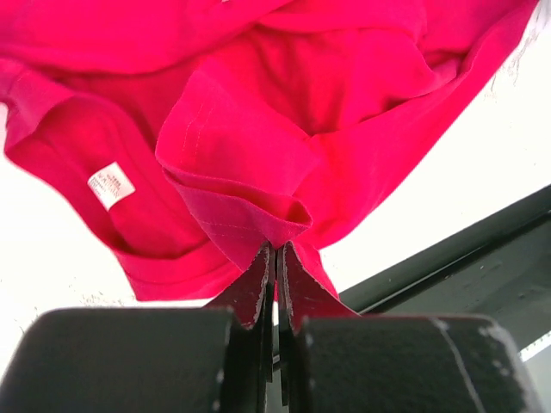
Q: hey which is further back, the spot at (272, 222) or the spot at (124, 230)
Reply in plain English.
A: the spot at (124, 230)
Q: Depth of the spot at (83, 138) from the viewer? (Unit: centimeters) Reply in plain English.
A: Roughly 23.6 centimeters.
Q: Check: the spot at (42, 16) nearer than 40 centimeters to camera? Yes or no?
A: Yes.
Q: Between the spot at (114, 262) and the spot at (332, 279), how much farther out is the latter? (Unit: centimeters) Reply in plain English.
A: 5.0 centimeters more distance.
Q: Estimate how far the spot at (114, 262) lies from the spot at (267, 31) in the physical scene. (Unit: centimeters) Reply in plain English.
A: I get 21.3 centimeters.
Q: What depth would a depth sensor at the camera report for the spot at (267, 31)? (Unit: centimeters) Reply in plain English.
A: Around 25.9 centimeters.
